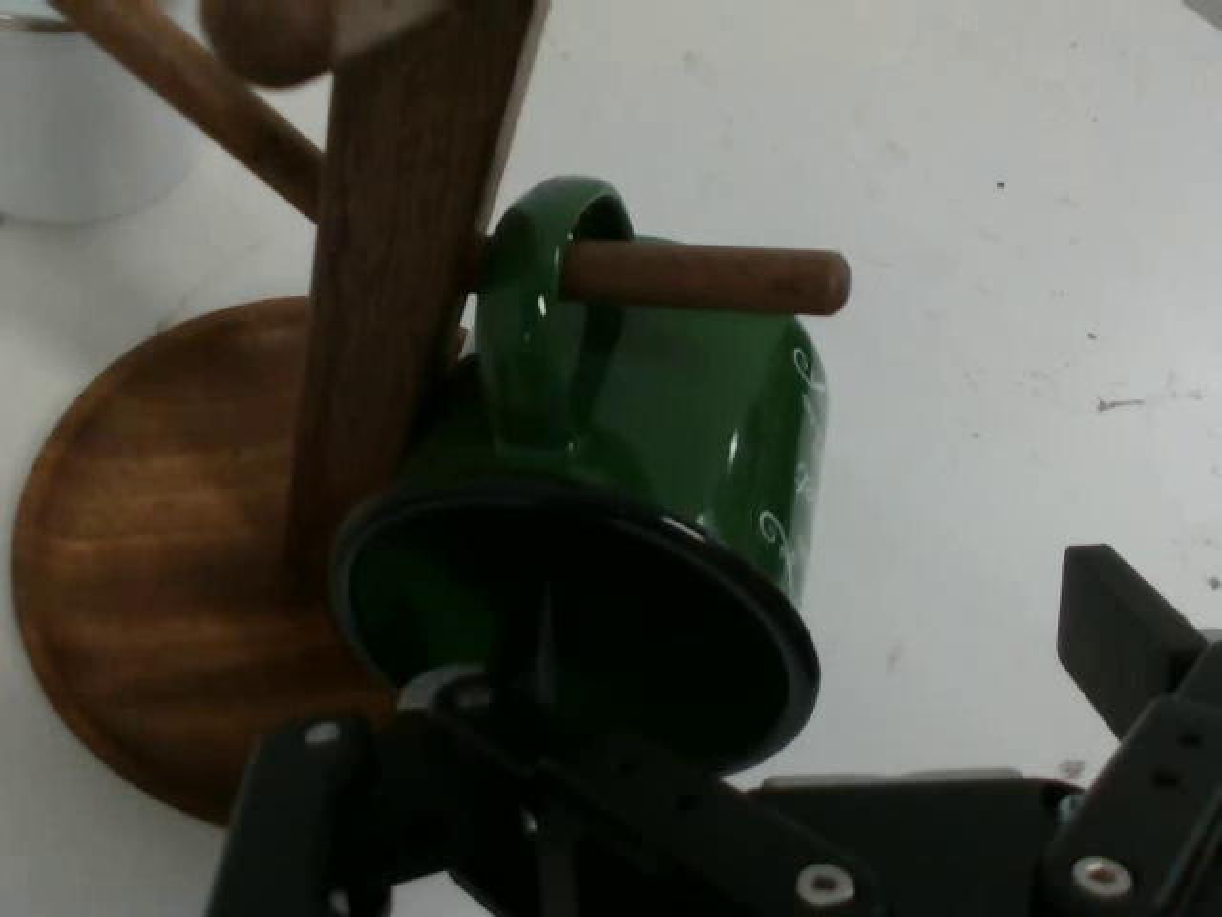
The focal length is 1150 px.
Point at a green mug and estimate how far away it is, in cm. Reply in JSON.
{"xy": [545, 505], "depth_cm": 17.7}
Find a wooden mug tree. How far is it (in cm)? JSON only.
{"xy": [193, 486], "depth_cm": 27.5}
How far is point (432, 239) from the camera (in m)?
0.167
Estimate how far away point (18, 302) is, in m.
0.301
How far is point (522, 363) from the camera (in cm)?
17.6
